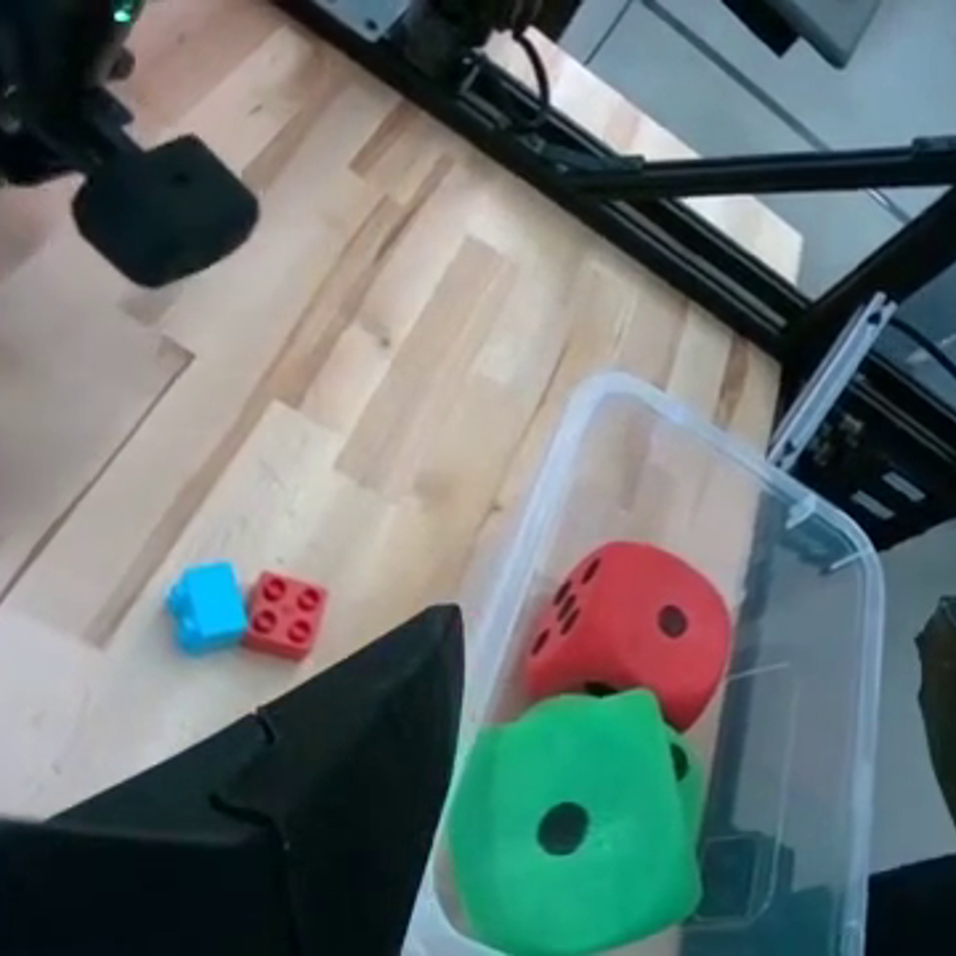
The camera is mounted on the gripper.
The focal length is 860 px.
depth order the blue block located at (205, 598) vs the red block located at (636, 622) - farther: The red block
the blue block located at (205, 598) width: 3 cm
